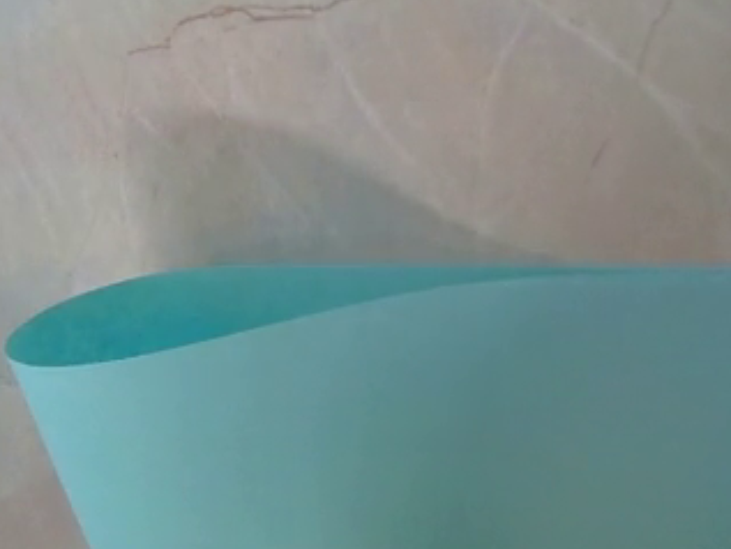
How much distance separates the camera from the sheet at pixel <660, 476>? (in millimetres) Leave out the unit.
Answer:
66
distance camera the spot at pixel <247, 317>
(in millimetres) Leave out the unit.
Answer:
89
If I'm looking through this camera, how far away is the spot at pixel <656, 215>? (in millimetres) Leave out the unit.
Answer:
63
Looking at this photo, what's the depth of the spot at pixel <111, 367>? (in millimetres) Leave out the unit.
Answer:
103
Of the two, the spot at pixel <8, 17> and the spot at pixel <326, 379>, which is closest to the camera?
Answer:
spot at pixel <326, 379>
